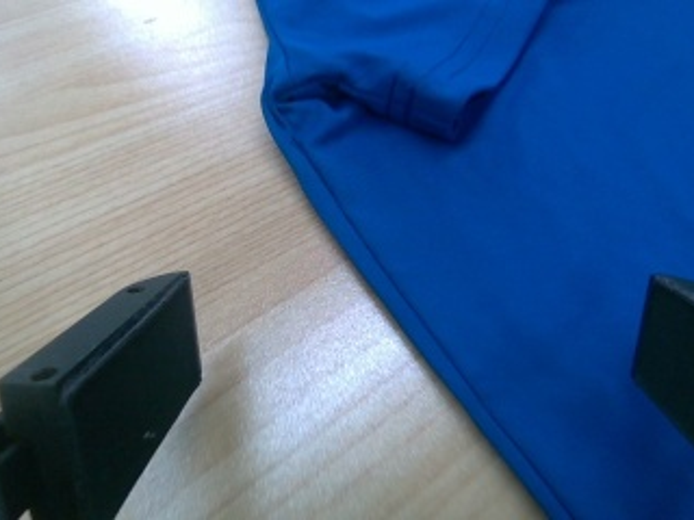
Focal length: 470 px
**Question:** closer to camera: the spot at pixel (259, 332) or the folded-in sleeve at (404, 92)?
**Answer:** spot at pixel (259, 332)

